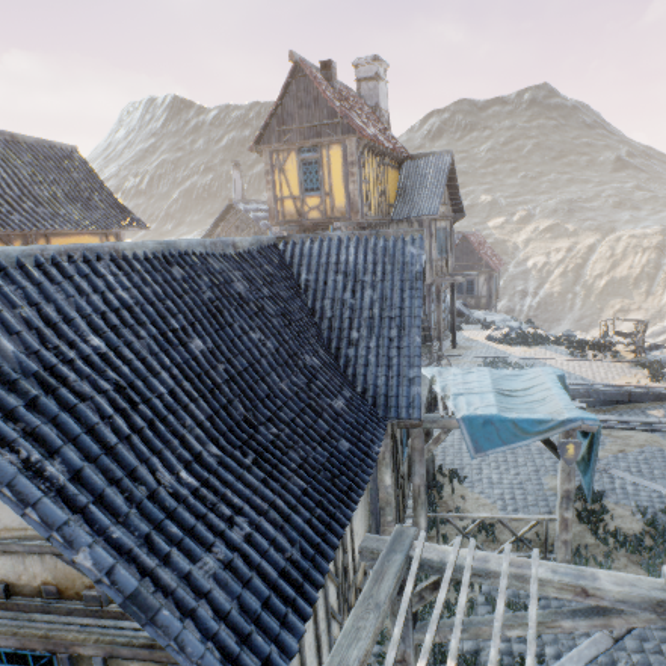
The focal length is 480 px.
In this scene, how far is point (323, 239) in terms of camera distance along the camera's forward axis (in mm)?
10012

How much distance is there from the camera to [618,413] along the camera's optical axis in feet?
55.7

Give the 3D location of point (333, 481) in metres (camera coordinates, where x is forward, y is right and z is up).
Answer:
(5.53, 0.02, -1.71)

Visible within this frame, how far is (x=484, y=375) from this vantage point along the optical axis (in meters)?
10.7

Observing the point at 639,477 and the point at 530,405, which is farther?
the point at 639,477

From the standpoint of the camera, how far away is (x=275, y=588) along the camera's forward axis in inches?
151

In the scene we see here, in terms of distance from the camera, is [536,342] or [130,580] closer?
[130,580]

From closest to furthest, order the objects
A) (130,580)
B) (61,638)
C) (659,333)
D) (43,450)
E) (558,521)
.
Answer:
(130,580)
(43,450)
(61,638)
(558,521)
(659,333)

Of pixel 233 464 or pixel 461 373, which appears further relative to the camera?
pixel 461 373

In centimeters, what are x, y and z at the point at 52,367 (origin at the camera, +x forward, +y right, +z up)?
(394, -213, -28)

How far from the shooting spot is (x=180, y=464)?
13.9 ft

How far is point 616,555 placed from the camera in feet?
29.0

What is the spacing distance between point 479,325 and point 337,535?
28.8 meters

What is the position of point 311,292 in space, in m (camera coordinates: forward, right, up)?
(9.44, -0.37, 0.77)

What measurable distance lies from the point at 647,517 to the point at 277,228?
53.7ft

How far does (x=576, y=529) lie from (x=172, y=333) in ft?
30.2

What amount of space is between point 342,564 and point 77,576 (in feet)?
12.4

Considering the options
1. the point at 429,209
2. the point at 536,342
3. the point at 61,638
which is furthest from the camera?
the point at 536,342

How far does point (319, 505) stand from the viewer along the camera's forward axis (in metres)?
5.05

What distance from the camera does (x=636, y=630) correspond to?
23.3 feet

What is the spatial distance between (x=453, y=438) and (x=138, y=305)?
1171 cm

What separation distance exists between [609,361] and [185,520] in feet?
74.1

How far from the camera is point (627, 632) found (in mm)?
7081
